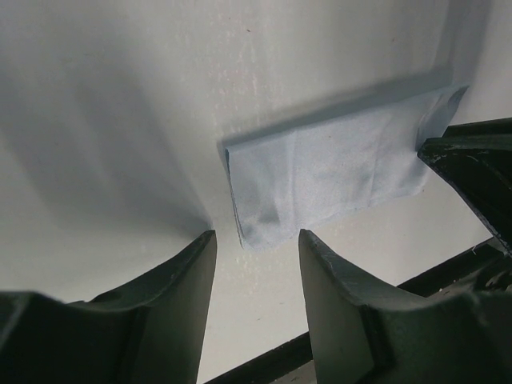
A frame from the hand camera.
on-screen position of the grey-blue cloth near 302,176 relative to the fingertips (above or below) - above
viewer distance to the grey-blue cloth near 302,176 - 0.158 metres
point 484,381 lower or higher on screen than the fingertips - lower
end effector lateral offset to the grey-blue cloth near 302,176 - 0.024 metres to the right
